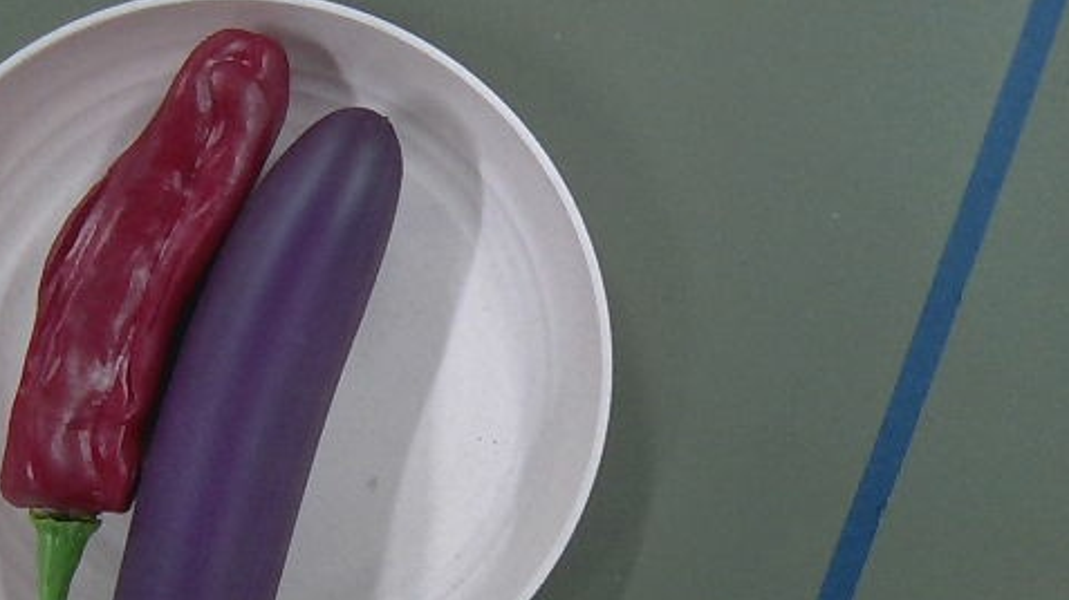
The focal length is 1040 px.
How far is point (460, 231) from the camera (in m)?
0.293
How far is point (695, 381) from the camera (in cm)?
30.5
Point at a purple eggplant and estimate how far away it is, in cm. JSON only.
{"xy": [285, 292], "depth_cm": 25.9}
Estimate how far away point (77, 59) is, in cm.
27.4
